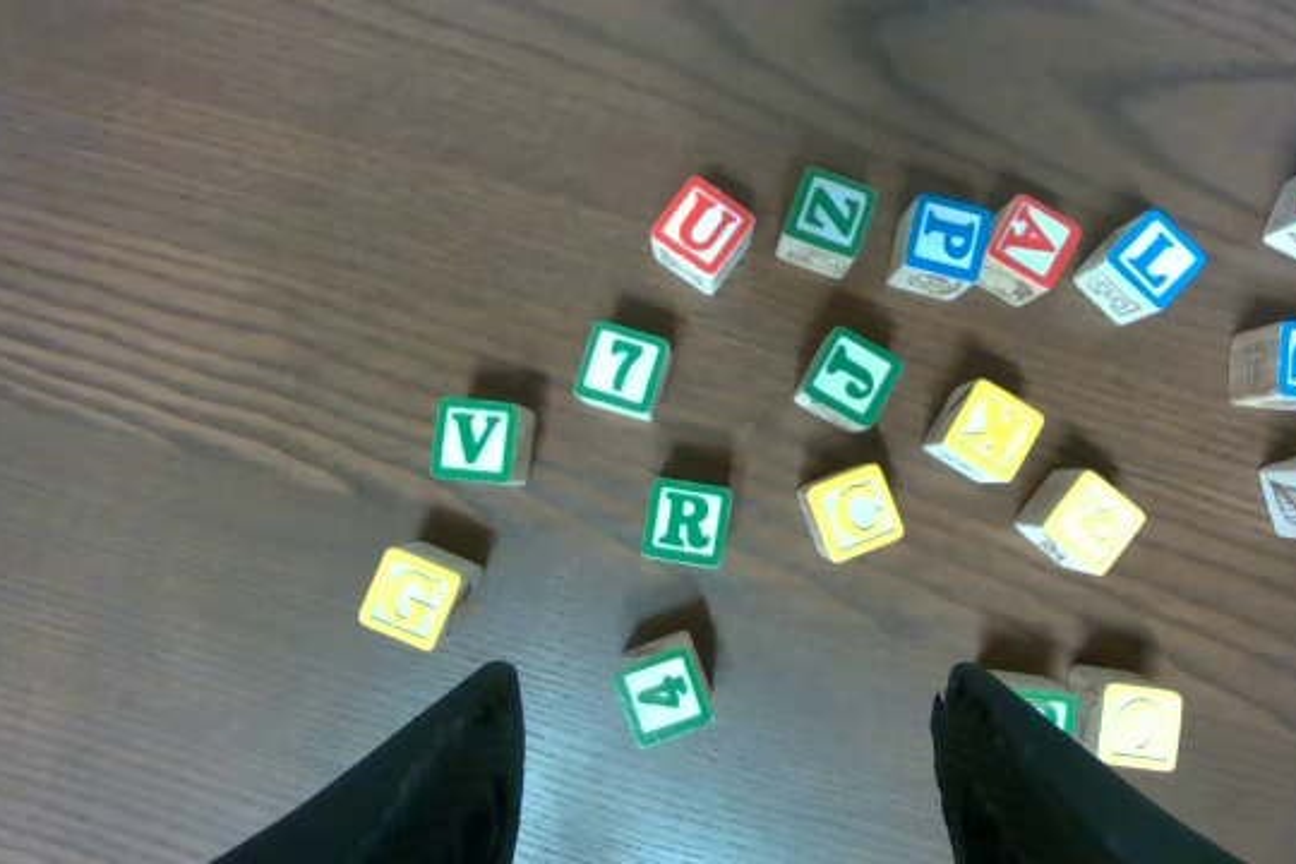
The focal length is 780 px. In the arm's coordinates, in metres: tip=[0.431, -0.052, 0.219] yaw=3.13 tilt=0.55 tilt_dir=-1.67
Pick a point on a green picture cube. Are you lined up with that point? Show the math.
Green picture cube: pixel (682, 529)
Where the gripper would land: (689, 567)
Gap right in the picture ~ -0.003 m
Gap up in the picture ~ 0.017 m
Picture right, in the arm's axes = (cos(yaw), sin(yaw)) = (cos(3.13), sin(3.13)) = (-1.000, 0.012)
Picture up, in the arm's axes = (-sin(yaw), cos(yaw)) = (-0.012, -1.000)
Move = gap right * picture right + gap up * picture up = -0.003 * (-1.000, 0.012) + 0.017 * (-0.012, -1.000) = (0.003, -0.017) m
Target = tip + move = (0.431, -0.052) + (0.003, -0.017) = (0.434, -0.069) m
Length of the move = sqrt(0.003**2 + (-0.017)**2) = 0.017 m
Lined up (within 0.02 m)? 0.017 < 0.02, so yes
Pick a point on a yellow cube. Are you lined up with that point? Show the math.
Yellow cube: pixel (848, 500)
Where the gripper would land: (689, 567)
Gap right in the picture ~ 0.059 m
Gap up in the picture ~ 0.029 m
Picture right, in the arm's axes = (cos(yaw), sin(yaw)) = (cos(3.13), sin(3.13)) = (-1.000, 0.012)
Picture up, in the arm's axes = (-sin(yaw), cos(yaw)) = (-0.012, -1.000)
Move = gap right * picture right + gap up * picture up = 0.059 * (-1.000, 0.012) + 0.029 * (-0.012, -1.000) = (-0.059, -0.028) m
Target = tip + move = (0.431, -0.052) + (-0.059, -0.028) = (0.372, -0.080) m
Length of the move = sqrt((-0.059)**2 + (-0.028)**2) = 0.065 m
Lined up (within 0.02 m)? 0.065 >= 0.02, so no
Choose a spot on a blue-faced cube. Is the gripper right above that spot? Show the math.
Blue-faced cube: pixel (1136, 274)
Where the gripper would land: (689, 567)
Gap right in the picture ~ 0.171 m
Gap up in the picture ~ 0.117 m
Picture right, in the arm's axes = (cos(yaw), sin(yaw)) = (cos(3.13), sin(3.13)) = (-1.000, 0.012)
Picture up, in the arm's axes = (-sin(yaw), cos(yaw)) = (-0.012, -1.000)
Move = gap right * picture right + gap up * picture up = 0.171 * (-1.000, 0.012) + 0.117 * (-0.012, -1.000) = (-0.172, -0.115) m
Target = tip + move = (0.431, -0.052) + (-0.172, -0.115) = (0.259, -0.167) m
Length of the move = sqrt((-0.172)**2 + (-0.115)**2) = 0.207 m
Lined up (within 0.02 m)? 0.207 >= 0.02, so no
